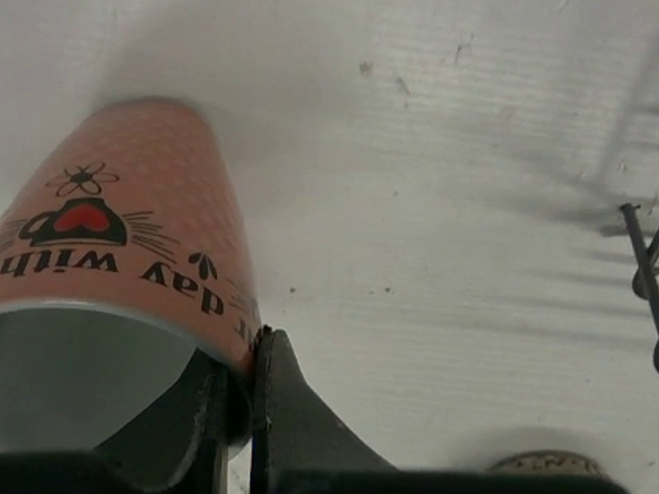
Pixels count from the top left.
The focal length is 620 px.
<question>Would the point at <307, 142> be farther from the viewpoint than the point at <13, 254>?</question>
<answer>Yep.</answer>
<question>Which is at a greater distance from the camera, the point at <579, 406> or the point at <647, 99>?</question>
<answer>point at <579, 406></answer>
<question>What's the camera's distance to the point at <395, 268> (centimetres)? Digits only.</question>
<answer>21.3</answer>
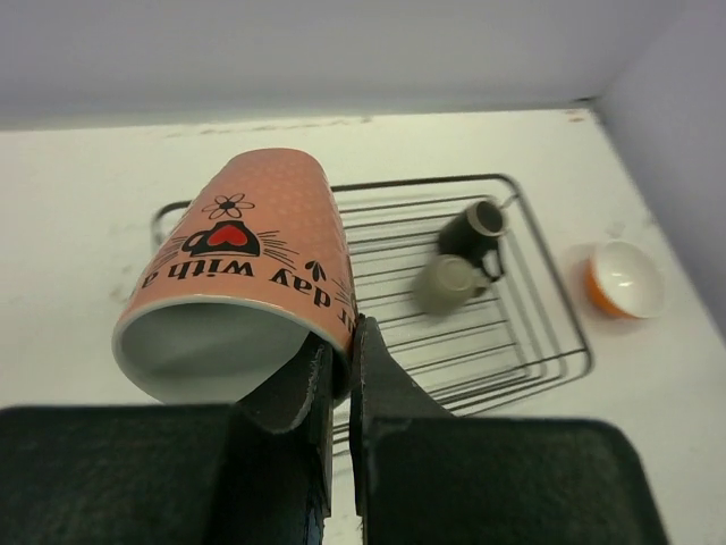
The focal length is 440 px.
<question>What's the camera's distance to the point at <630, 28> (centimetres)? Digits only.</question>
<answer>69.5</answer>
